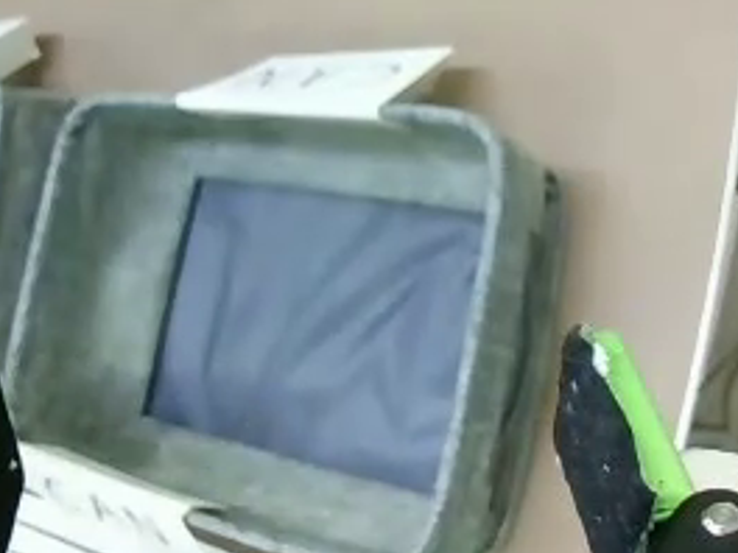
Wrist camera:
Could you tell me how far apart the point at (552, 534) and the point at (563, 132) really are? Give it in mm. -> approx 221 mm
As seen in the photo, which lies farther from the camera: the point at (328, 135) or the point at (669, 512)? -> the point at (328, 135)
Can you tell how far the point at (501, 476) is from the camera? Give it in mm. -> Its depth is about 508 mm.
